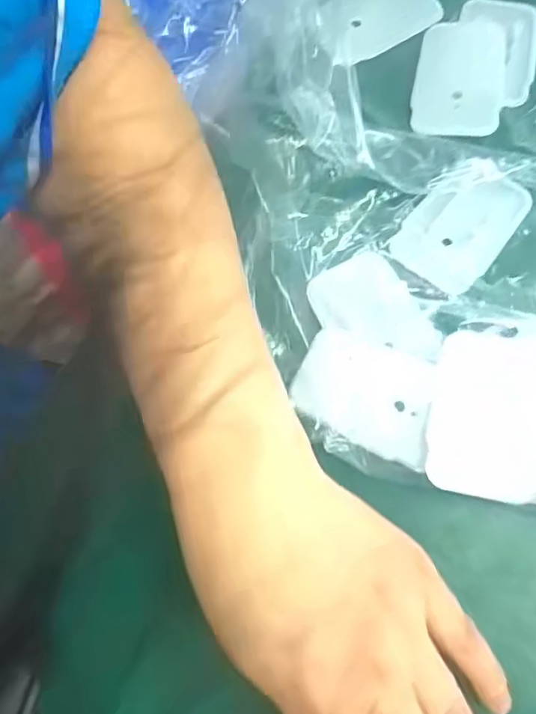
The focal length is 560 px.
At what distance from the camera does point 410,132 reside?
0.29m

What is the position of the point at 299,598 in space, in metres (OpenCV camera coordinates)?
(0.010, 0.075, 0.175)

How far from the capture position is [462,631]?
7.75 inches

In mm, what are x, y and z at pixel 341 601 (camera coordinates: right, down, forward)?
(23, 77, 177)

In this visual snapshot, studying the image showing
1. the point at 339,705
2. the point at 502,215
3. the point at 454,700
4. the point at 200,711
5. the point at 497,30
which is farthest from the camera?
the point at 497,30

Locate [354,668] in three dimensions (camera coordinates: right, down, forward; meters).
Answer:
(0.026, 0.095, 0.171)

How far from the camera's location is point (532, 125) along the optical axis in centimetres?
28.8

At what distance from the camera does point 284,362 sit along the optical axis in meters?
0.26

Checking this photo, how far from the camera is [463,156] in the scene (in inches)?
11.15

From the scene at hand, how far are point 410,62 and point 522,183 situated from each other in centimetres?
9.6

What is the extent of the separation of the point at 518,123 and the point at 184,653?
0.30 metres

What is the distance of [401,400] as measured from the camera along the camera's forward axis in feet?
0.82

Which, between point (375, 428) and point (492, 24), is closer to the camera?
point (375, 428)

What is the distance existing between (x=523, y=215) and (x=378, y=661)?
214 mm

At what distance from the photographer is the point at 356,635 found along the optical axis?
0.17 metres

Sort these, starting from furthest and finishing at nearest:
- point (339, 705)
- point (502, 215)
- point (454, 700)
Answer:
1. point (502, 215)
2. point (454, 700)
3. point (339, 705)

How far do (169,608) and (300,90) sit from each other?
239 mm

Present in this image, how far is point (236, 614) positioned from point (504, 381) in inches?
6.03

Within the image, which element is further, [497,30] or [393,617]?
[497,30]

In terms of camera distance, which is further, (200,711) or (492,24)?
(492,24)

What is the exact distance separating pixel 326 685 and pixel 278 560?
0.125 feet

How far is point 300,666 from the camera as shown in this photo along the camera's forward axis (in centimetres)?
17.0

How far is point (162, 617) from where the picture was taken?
243 millimetres
